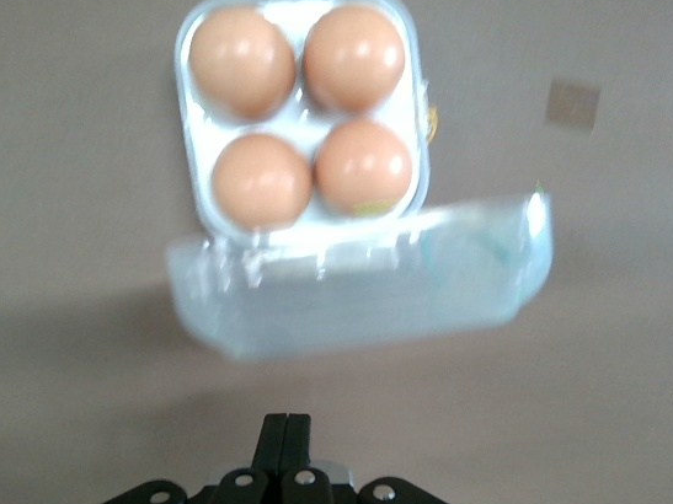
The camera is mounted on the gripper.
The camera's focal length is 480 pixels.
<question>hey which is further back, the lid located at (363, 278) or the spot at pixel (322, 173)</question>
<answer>the lid located at (363, 278)</answer>
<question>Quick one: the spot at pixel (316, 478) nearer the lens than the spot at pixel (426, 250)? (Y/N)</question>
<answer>Y</answer>
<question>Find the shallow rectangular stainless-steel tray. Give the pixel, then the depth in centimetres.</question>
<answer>not in frame</answer>
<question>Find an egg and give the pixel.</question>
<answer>(242, 60)</answer>
